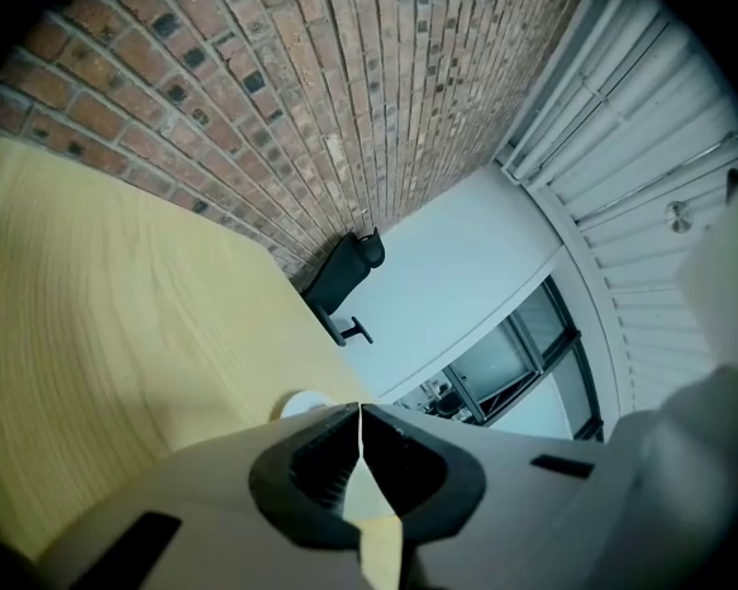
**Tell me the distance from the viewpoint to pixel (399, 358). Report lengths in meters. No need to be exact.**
Estimated at 1.44m.

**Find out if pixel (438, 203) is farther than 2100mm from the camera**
No.

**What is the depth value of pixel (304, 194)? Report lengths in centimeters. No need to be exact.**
Maybe 64cm.

